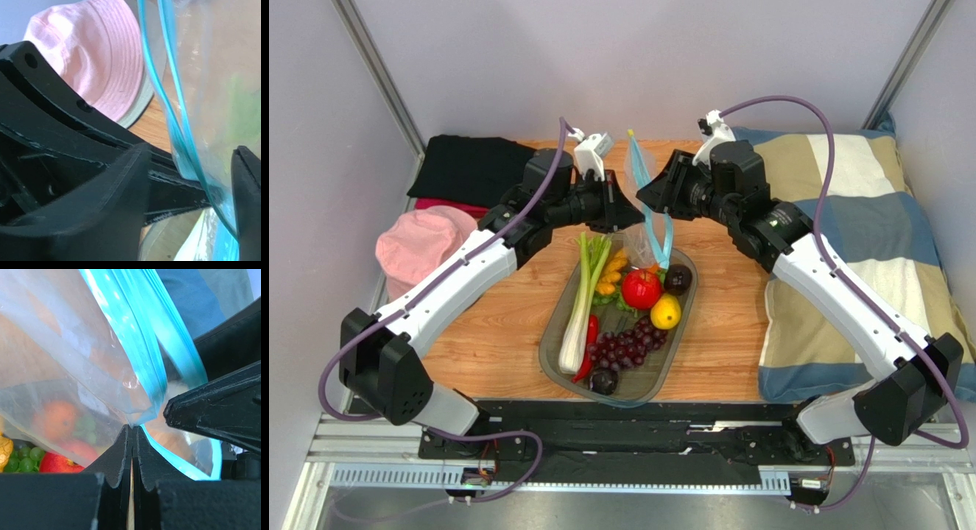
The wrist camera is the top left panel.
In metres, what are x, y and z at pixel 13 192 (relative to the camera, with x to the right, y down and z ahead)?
(-0.050, 0.027, 0.167)

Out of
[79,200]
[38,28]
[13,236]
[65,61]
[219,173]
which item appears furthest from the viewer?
[38,28]

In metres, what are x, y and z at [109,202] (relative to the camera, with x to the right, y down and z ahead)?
(-0.005, 0.018, 0.090)

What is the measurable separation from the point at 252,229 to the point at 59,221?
5.1 centimetres

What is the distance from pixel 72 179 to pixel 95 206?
0.090m

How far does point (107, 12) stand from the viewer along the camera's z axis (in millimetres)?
575

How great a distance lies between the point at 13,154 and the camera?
163 mm

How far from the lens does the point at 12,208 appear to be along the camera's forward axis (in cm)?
17.6

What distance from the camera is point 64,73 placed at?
21.23 inches

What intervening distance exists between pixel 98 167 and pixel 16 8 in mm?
620

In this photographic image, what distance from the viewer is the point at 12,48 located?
0.172 metres

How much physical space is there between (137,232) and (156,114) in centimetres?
47.7

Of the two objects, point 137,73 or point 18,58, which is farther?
point 137,73

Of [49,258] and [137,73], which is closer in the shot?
[49,258]

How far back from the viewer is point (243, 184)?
0.350 feet

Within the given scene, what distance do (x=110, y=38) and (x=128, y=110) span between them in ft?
0.410

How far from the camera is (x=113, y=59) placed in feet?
1.874

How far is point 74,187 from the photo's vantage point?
18.0 cm

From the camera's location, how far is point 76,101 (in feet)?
0.593

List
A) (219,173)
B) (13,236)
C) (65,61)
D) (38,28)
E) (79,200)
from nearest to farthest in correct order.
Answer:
(13,236), (79,200), (219,173), (65,61), (38,28)

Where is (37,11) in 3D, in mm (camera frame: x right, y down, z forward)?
(-177, -233, 720)

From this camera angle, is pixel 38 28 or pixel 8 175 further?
pixel 38 28

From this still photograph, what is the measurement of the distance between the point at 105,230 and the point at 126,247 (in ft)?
0.083
